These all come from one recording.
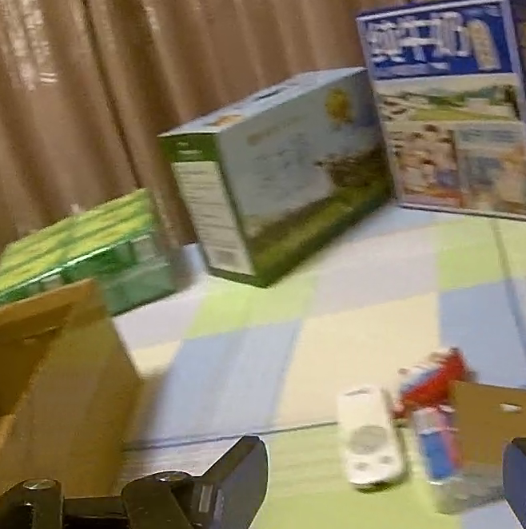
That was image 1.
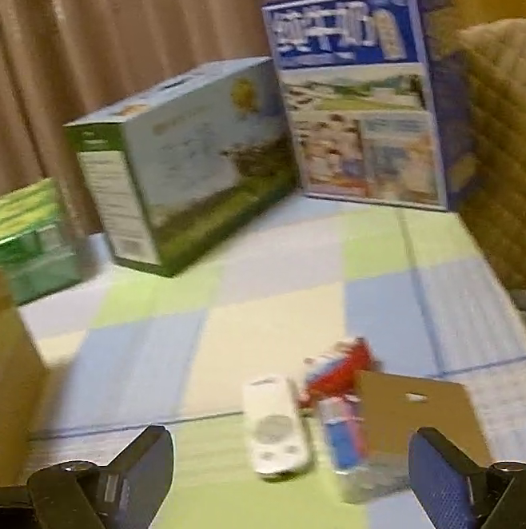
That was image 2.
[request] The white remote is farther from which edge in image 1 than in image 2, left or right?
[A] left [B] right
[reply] [A] left
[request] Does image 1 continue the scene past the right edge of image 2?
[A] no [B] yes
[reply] [A] no
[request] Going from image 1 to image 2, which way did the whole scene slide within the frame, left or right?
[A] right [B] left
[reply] [B] left
